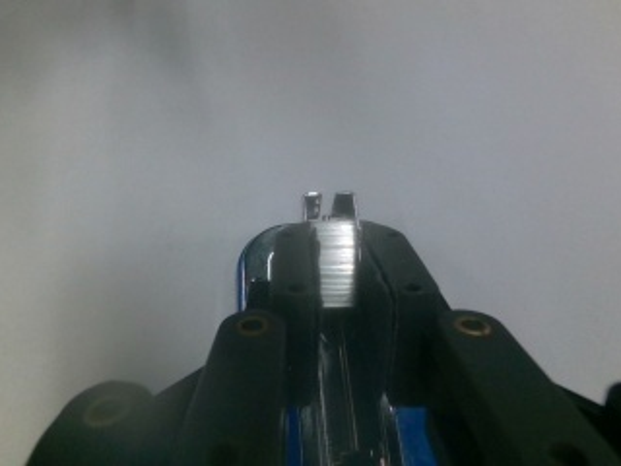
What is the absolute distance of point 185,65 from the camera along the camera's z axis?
0.648 ft

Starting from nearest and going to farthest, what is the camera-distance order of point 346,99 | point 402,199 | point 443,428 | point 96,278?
point 443,428
point 96,278
point 402,199
point 346,99

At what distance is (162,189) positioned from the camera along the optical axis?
0.165 metres

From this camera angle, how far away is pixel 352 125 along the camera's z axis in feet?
0.603

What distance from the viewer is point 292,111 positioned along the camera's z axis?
186 mm

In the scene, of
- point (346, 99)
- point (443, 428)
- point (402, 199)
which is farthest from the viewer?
point (346, 99)

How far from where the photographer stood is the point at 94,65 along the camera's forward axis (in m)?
0.196

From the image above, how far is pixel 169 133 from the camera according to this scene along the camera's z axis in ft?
0.584

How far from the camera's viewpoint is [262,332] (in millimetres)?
68

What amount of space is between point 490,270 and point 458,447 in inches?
4.08

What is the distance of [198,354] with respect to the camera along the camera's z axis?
136mm

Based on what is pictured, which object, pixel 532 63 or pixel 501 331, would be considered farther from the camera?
pixel 532 63

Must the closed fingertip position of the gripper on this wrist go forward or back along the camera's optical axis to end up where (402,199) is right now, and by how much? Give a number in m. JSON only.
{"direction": "forward", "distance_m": 0.054}

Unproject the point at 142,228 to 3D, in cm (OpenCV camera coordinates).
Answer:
(-6.3, -0.2, 15.6)

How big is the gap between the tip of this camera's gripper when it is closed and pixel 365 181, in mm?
66

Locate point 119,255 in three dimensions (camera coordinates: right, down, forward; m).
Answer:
(-0.069, 0.008, 0.151)

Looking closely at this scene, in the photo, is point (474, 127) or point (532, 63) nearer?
point (474, 127)

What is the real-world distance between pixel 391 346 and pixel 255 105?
141 mm

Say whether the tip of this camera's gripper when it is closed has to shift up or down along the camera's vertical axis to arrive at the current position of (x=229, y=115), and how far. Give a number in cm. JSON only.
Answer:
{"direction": "up", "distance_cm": 5.8}

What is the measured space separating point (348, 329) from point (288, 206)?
81mm

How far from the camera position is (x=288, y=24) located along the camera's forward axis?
21.4 centimetres

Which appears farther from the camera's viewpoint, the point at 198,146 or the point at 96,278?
the point at 198,146

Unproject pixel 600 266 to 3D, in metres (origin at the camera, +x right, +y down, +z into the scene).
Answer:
(0.106, 0.012, 0.157)

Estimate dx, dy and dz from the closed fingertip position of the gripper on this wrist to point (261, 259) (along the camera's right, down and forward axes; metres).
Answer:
(-0.019, 0.001, 0.005)

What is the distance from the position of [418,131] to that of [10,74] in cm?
18.8

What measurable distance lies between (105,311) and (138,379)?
27 millimetres

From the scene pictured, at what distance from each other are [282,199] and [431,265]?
6.1 centimetres
